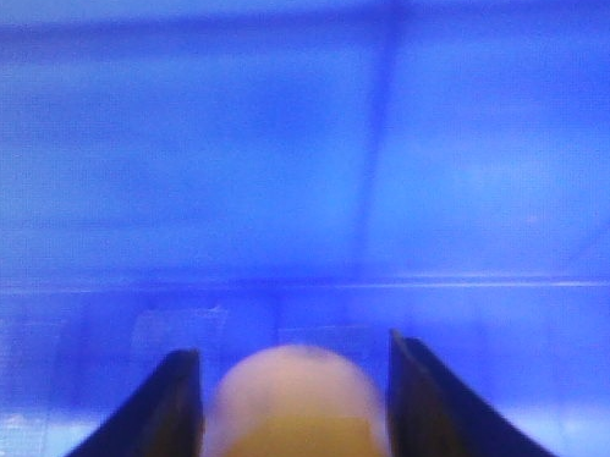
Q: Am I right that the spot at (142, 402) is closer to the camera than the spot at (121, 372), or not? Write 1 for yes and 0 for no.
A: 1
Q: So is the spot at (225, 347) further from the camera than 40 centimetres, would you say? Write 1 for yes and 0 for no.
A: 0
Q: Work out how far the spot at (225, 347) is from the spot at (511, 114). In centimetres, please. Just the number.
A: 10.8
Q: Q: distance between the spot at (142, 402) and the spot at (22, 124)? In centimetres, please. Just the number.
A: 6.2
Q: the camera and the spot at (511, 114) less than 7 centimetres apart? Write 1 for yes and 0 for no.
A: 0
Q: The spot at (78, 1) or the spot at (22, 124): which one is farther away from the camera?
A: spot at (22, 124)
